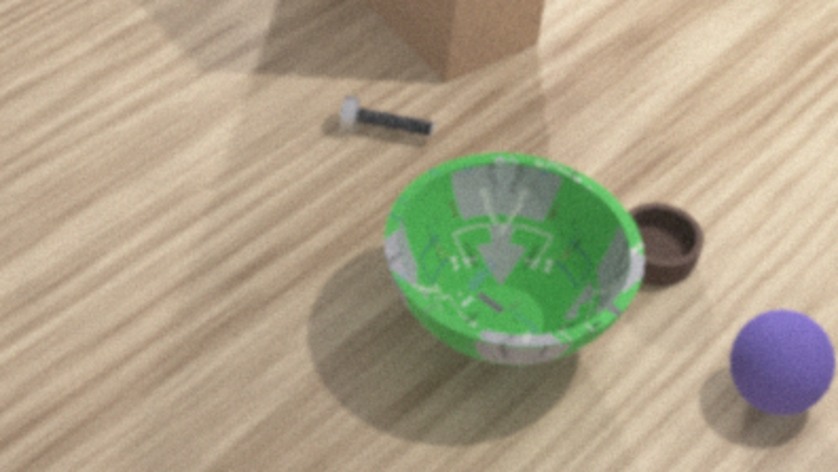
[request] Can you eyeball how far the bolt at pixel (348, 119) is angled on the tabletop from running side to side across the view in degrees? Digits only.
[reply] 11
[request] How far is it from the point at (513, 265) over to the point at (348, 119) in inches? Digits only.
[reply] 4
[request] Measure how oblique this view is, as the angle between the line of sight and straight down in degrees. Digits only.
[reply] 43
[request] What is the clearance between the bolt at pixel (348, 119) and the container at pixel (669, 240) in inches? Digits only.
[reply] 4
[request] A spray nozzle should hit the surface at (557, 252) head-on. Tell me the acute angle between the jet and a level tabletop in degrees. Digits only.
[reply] 39
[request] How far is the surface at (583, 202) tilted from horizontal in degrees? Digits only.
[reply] 72
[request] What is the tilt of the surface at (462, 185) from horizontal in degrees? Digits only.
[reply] 71
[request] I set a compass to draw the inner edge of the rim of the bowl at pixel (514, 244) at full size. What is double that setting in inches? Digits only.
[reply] 3
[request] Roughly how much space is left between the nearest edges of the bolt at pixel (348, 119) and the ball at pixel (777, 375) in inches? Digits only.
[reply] 6
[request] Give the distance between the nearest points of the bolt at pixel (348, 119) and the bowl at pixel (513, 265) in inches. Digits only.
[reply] 2
